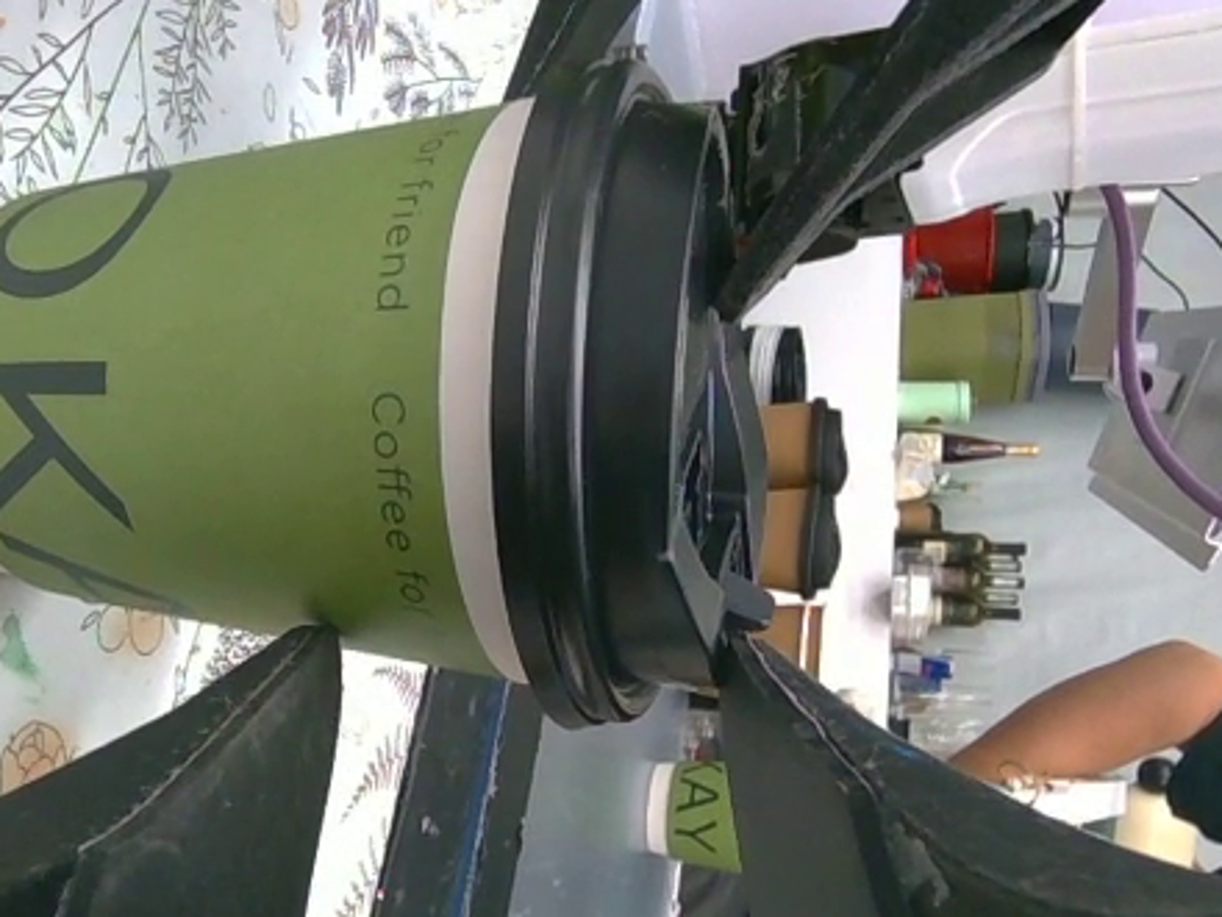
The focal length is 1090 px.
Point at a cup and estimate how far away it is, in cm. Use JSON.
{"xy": [345, 379], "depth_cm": 12.4}
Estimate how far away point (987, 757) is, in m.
1.069
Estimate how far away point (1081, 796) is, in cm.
101.9
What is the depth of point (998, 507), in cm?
271.0
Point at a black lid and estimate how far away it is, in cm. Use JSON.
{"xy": [629, 462], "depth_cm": 11.9}
